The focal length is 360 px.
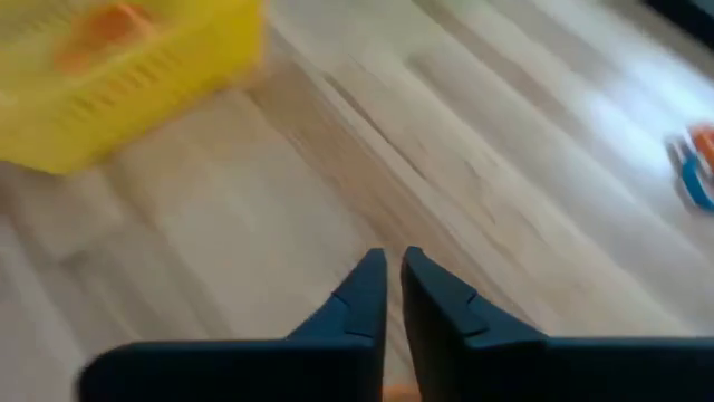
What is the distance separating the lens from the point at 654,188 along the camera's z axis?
0.694 ft

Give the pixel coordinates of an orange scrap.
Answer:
(393, 392)

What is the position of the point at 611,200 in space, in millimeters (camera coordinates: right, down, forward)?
(142, 0, 206)

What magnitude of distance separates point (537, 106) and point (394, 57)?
0.095 metres

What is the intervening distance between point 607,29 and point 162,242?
1.043 feet

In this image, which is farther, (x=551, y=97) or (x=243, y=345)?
(x=551, y=97)

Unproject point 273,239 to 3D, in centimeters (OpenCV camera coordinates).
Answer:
(-4.5, 1.9, 18.1)

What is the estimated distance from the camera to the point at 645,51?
25.1 centimetres

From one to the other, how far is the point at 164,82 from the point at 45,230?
9.2 cm

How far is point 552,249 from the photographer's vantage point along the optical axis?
0.192 m

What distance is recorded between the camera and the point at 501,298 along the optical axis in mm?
180

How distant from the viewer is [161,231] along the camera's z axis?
17.8 centimetres

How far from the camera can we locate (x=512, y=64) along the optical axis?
9.34 inches

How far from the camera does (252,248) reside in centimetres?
17.9

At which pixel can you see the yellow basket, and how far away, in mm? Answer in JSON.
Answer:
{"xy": [112, 79], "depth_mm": 151}

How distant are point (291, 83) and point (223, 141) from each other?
54mm

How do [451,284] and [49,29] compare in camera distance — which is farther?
[49,29]

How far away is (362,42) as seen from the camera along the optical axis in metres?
0.233

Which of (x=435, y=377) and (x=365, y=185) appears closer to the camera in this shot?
(x=435, y=377)
